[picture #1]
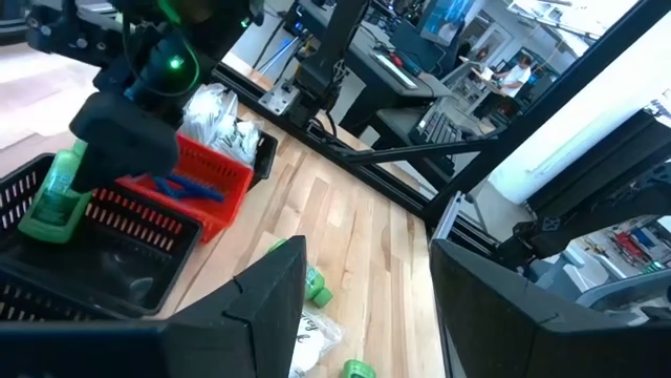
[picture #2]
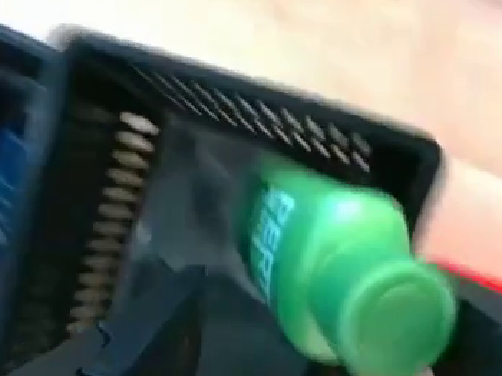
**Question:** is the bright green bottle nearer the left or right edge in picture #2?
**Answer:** right

